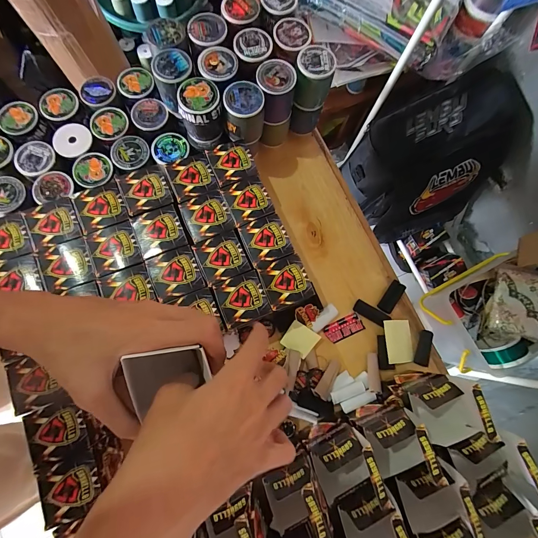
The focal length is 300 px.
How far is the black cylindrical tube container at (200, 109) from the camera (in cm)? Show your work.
Endpoints: (195, 76), (207, 149)
Actual size ≈ 10.3 cm
Size in the image = sqrt((207 - 195)^2 + (149 - 76)^2) = 74 px
Depth = focal length * actual size / size in the image = 300 * 10.3 / 74 = 41.8 cm
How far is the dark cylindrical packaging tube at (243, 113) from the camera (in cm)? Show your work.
Endpoints: (243, 81), (243, 144)
Actual size ≈ 9.0 cm
Size in the image = 144 - 81 = 63 px
Depth = focal length * actual size / size in the image = 300 * 9.0 / 63 = 42.9 cm
